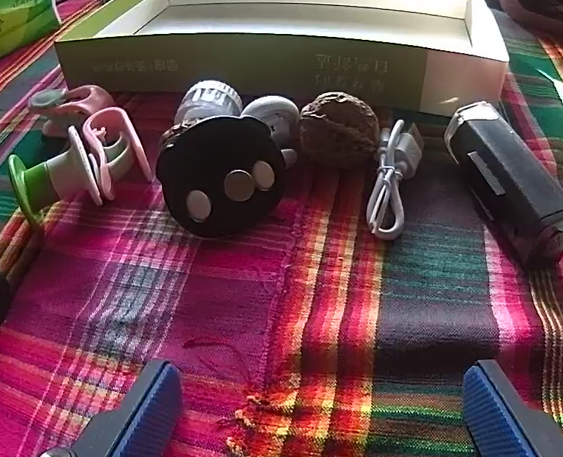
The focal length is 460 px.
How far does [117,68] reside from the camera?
0.229 m

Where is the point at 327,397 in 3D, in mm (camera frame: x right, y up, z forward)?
(12, -46, 117)

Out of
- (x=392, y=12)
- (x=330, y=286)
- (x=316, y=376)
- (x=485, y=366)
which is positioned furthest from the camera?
(x=392, y=12)

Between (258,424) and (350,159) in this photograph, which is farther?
(350,159)

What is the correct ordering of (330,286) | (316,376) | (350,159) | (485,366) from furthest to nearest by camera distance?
(350,159) > (330,286) > (316,376) > (485,366)

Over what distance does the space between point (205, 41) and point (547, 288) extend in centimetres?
18.4

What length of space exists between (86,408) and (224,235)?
7.4 cm

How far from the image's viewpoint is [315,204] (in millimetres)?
170

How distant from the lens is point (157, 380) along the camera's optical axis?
0.104 meters

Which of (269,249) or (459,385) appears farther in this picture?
(269,249)

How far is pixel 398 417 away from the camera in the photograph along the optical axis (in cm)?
10.9

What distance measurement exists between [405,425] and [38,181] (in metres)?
0.152

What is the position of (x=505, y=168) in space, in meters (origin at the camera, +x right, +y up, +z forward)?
(0.077, 0.021, 0.142)

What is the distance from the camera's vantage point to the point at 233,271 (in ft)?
0.492

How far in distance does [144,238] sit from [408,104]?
13.5cm

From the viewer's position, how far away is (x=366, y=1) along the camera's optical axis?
0.305 metres

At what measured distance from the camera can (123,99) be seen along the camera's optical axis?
23.7 cm

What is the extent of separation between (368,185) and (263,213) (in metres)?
0.044

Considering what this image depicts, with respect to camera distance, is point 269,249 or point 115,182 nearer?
point 269,249

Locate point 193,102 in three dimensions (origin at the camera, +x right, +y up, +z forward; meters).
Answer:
(-0.036, 0.052, 0.179)

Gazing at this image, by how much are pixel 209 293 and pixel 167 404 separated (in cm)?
4.6

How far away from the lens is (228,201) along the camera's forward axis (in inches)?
6.08

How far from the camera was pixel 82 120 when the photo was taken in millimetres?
205
